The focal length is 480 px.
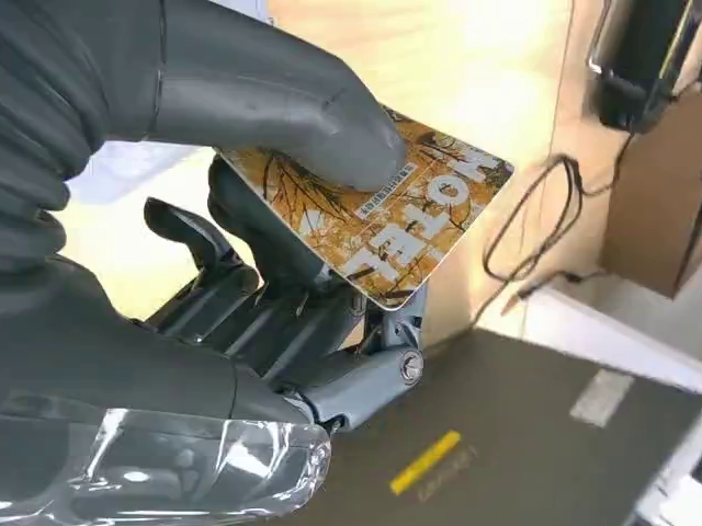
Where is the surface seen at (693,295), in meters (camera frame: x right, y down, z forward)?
(0.606, 0.057, 0.785)

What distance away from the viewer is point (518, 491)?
318 millimetres

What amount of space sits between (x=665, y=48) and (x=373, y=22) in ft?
1.101

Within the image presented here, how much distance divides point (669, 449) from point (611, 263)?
0.490m

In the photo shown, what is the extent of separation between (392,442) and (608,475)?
6.75 inches

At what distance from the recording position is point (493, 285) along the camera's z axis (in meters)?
0.540

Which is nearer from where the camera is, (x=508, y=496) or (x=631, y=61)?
(x=508, y=496)

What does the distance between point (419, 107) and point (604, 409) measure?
276 millimetres

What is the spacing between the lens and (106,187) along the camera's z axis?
0.230 metres

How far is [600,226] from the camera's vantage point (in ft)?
2.244

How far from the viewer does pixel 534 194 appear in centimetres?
51.6

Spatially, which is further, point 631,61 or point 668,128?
point 668,128

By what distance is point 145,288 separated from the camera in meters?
0.270

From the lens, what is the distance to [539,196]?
525 mm

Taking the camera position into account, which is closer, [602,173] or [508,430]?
[508,430]

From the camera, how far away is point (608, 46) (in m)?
0.475

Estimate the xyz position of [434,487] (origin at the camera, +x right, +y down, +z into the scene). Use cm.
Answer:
(6.3, 16.7, 34.6)

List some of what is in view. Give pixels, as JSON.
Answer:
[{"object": "card", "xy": [406, 214]}]
